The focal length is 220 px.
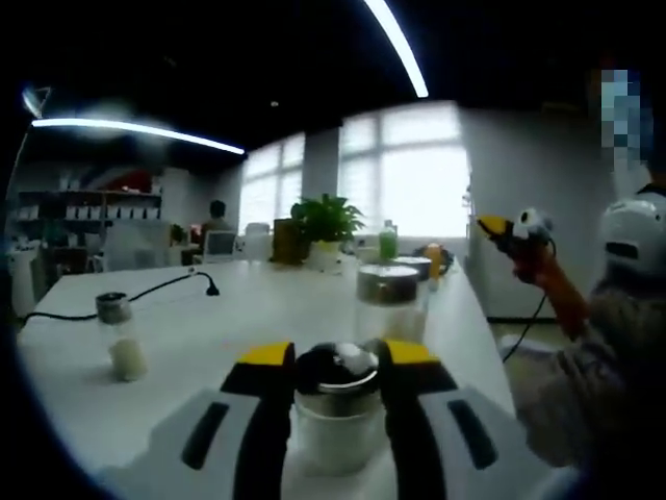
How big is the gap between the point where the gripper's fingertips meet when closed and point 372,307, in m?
0.054

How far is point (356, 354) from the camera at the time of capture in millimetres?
105

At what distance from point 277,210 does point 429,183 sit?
2481 millimetres

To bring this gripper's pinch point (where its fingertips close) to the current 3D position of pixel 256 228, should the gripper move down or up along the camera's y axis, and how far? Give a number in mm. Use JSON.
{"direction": "up", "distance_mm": 142}

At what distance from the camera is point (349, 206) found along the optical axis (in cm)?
108.7

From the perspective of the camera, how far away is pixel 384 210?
2.611 meters

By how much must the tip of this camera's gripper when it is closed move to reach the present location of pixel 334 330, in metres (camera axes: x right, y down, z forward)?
(-0.004, 0.085, 0.208)

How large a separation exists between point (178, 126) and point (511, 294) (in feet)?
18.334

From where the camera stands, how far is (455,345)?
0.844ft

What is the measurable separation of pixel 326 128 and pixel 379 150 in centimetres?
102.9

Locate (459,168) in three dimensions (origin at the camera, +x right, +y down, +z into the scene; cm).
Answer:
(137.9, -89.5, 208.6)

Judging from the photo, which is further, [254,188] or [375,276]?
[254,188]

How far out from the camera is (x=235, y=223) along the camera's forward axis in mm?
4252

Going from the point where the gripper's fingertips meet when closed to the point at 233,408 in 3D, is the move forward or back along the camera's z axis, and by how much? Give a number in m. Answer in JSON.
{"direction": "back", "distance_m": 0.078}

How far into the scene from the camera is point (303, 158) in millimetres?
3285

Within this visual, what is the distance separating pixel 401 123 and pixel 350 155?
848 mm

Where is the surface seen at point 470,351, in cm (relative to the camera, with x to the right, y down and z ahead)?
(18.1, 14.3, 23.1)

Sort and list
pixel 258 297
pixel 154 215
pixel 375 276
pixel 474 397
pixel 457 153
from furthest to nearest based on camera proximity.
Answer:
pixel 154 215 > pixel 457 153 > pixel 258 297 > pixel 375 276 > pixel 474 397

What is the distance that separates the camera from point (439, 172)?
7.275 ft

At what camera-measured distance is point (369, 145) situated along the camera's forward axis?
2.681 metres

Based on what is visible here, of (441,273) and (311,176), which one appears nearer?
(441,273)

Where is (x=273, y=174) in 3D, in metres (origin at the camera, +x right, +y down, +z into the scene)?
(-1.190, -1.312, 3.673)

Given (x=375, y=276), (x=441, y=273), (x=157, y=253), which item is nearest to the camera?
(x=375, y=276)

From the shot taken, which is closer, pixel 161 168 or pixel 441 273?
pixel 441 273

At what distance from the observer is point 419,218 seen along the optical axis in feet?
7.801

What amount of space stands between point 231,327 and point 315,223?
0.767 metres

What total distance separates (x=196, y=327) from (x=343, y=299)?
33.7cm
